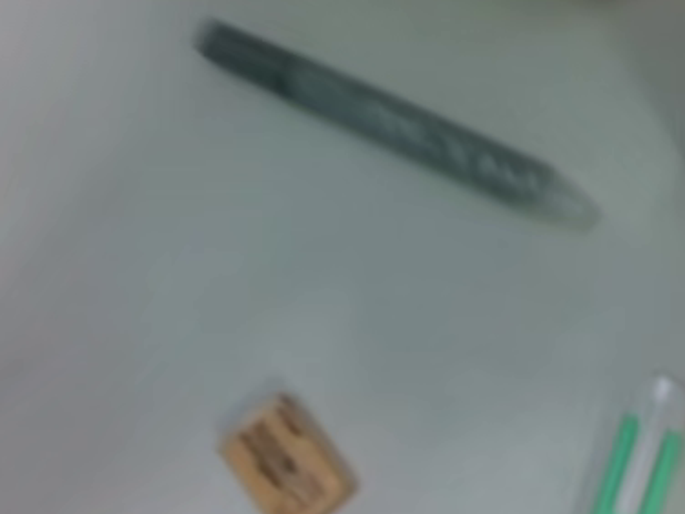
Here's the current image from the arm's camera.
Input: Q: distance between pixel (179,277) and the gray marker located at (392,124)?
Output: about 0.075m
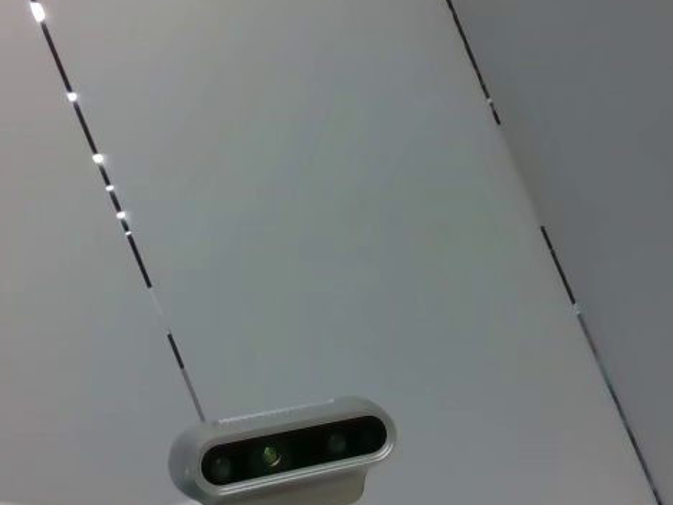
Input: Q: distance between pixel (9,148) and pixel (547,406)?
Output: about 0.578m
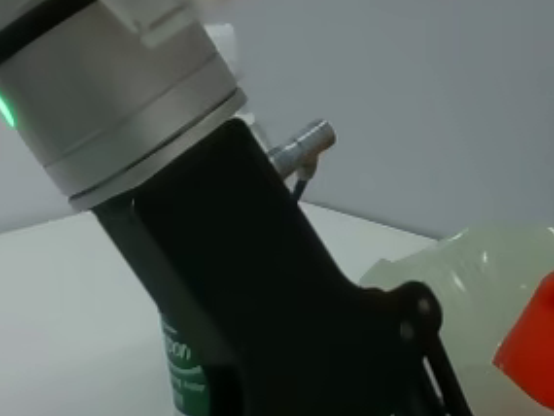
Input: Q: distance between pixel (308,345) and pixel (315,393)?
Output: about 0.013m
